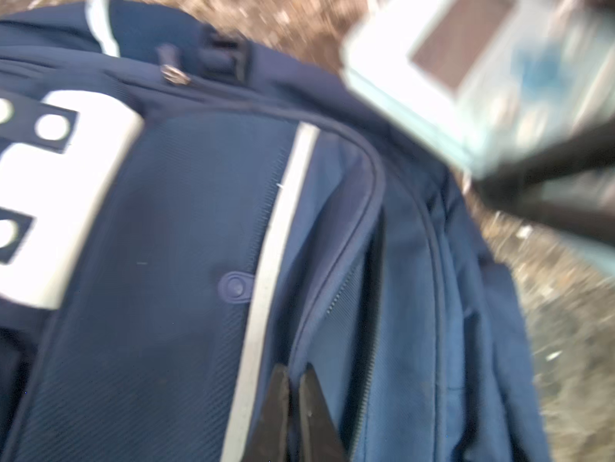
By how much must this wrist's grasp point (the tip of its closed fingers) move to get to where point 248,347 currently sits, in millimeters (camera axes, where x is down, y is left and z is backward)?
(-3, 20, -18)

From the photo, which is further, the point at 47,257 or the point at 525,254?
the point at 525,254

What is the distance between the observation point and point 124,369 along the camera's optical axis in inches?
4.37

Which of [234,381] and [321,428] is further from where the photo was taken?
[234,381]

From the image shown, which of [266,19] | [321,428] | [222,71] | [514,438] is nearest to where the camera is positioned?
[321,428]

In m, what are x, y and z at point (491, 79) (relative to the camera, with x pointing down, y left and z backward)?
(-0.049, -0.063, -0.093)

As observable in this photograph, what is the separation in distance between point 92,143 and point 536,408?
26.4cm

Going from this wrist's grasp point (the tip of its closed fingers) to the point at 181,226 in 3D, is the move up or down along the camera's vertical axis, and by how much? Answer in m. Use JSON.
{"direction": "up", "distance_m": 0.053}

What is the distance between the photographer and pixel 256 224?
12.6 centimetres

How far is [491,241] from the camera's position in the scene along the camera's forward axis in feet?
0.657

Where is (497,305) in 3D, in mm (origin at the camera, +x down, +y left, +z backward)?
(38, -102, -146)

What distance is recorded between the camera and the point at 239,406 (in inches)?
4.25

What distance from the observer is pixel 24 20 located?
0.177m

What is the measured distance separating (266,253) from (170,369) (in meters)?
0.064

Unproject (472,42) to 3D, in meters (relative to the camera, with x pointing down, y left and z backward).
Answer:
(-0.063, -0.059, -0.096)

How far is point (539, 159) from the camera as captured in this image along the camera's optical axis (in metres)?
0.072

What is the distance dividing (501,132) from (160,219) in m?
0.146

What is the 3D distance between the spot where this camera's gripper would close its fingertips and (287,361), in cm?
1.0

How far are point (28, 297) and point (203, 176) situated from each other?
0.321 ft

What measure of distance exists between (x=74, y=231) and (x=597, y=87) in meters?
0.224

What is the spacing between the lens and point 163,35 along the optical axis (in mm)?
181

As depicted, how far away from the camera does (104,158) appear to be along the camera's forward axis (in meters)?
0.132

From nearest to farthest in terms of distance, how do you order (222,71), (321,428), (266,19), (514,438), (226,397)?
(321,428) → (226,397) → (514,438) → (222,71) → (266,19)

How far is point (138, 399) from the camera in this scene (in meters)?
0.109

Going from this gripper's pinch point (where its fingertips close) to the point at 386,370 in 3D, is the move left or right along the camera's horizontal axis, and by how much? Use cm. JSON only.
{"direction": "right", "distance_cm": 4.3}

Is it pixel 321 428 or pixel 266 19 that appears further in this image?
pixel 266 19

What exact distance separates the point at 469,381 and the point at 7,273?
0.763 ft
